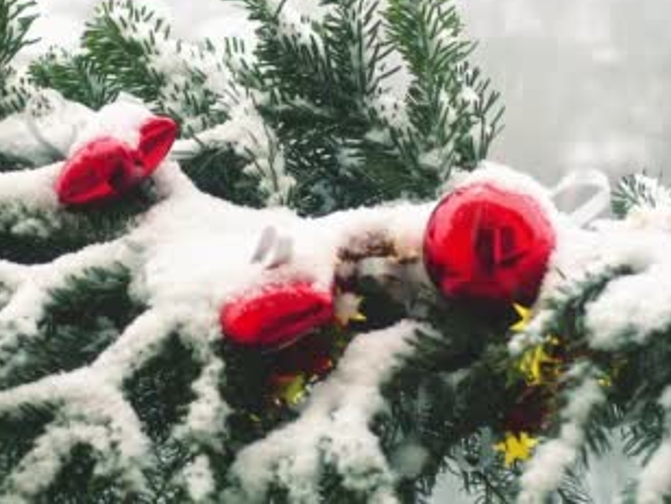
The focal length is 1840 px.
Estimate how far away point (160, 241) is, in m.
0.867
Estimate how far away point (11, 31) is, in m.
0.887
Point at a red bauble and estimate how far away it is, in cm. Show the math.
Pixel: (489, 245)
Edge pixels: (423, 238), (550, 254)
Apparent size = √((550 − 423)² + (254 − 238)²) = 128 px
Physical size ≈ 5.9 cm
Depth = focal length × physical size ÷ apparent size = 1840 × 5.9 ÷ 128 = 84.8 cm
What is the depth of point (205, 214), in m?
0.870
